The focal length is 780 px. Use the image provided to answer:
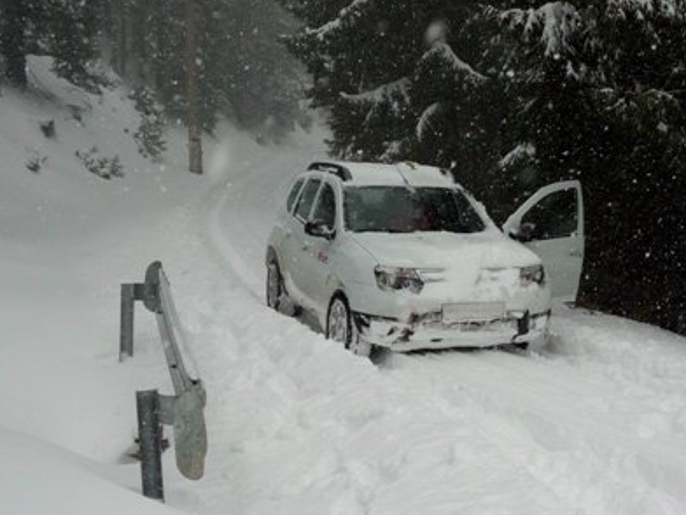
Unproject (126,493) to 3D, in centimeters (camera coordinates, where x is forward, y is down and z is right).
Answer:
(401, 115, -102)

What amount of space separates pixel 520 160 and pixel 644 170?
3.01 meters

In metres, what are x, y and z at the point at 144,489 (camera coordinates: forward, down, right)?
(4.31, 1.22, -1.01)

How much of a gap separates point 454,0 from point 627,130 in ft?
27.3

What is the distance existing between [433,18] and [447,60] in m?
1.32

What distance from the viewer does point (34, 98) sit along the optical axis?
31.4 m

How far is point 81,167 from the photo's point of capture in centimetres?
2891

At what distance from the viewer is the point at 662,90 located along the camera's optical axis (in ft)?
27.6

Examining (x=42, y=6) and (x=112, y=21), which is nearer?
(x=42, y=6)

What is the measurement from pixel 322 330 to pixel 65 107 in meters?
27.0

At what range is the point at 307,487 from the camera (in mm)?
4904

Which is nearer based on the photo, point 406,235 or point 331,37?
point 406,235

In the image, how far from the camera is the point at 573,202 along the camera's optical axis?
9557mm

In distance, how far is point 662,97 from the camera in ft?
26.6

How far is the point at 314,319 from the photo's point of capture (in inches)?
388

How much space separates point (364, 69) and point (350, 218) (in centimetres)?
987

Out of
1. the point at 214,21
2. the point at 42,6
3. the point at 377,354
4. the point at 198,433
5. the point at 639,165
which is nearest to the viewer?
the point at 198,433

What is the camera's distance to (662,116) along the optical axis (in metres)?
8.17

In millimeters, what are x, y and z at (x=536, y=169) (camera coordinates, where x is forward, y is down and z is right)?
(11041, -1293, 2810)

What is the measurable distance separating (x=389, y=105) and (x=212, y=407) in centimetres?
1131

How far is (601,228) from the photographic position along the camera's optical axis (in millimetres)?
11123

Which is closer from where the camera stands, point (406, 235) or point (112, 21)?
point (406, 235)

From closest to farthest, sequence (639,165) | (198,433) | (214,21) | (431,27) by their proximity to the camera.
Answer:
(198,433), (639,165), (431,27), (214,21)
